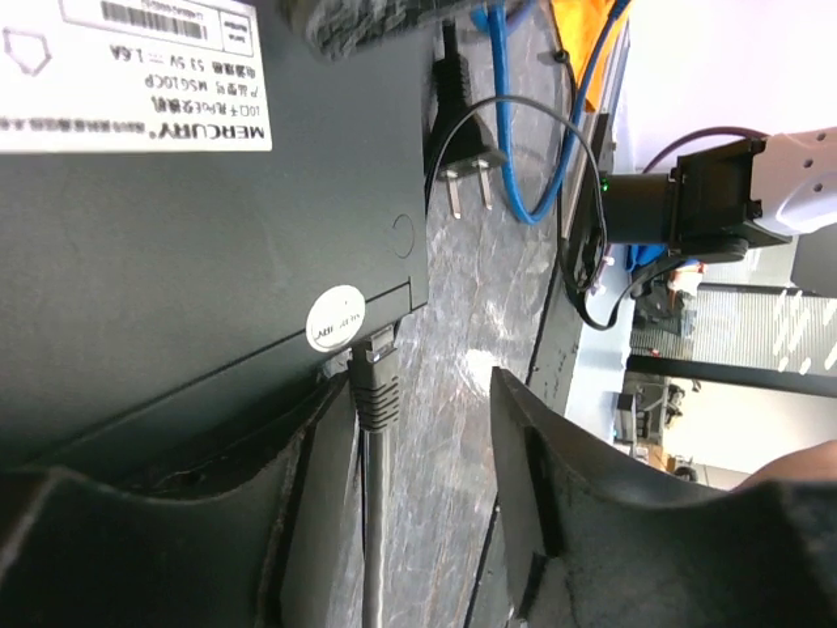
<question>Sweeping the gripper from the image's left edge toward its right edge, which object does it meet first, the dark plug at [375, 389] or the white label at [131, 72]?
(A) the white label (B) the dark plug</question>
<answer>(A) the white label</answer>
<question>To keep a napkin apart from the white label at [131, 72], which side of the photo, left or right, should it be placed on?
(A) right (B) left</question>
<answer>(A) right</answer>
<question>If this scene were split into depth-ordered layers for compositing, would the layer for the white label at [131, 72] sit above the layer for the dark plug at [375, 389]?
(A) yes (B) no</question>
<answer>(A) yes</answer>
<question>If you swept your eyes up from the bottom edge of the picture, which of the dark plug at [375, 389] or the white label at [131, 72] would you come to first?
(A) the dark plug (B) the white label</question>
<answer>(A) the dark plug</answer>
